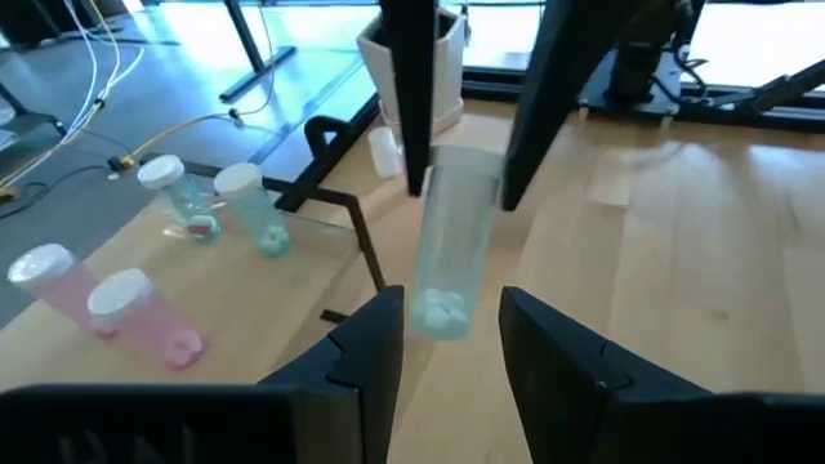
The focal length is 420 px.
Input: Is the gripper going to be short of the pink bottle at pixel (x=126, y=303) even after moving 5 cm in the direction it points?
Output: yep
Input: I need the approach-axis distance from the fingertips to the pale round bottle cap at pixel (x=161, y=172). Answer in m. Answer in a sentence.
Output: In the pointing direction, the distance still to close between the jaws and the pale round bottle cap at pixel (x=161, y=172) is 0.171 m.
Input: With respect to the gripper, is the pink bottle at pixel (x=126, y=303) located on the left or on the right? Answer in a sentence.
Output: From the hand's current position, the pink bottle at pixel (x=126, y=303) is to the left.
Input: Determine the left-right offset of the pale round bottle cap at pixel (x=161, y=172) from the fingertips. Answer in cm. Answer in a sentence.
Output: The side offset from the fingertips to the pale round bottle cap at pixel (x=161, y=172) works out to 17.7 cm left.
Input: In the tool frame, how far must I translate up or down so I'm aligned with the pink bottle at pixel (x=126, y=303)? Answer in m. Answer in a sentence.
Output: The up/down move of the end effector in its own frame that lines it up with the pink bottle at pixel (x=126, y=303) is 0.042 m down.
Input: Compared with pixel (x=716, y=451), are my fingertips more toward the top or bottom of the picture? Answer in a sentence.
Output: The fingertips are closer to the top edge than pixel (x=716, y=451).
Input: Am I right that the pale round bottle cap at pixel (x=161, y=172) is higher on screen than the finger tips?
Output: Yep.
